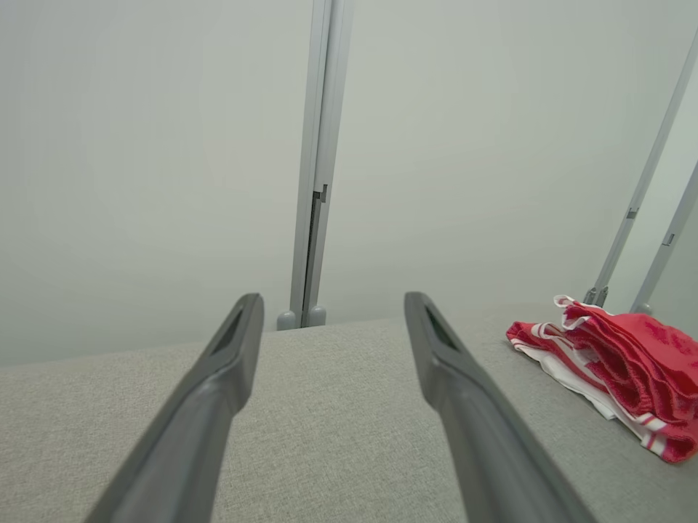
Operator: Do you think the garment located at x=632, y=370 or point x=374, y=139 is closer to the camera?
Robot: the garment located at x=632, y=370
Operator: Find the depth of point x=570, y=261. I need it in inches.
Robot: around 44 in
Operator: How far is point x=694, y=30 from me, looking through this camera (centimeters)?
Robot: around 96 cm
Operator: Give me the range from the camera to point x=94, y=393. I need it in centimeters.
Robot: around 30 cm
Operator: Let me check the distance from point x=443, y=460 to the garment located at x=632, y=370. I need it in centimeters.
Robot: around 22 cm
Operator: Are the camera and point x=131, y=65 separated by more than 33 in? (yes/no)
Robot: no
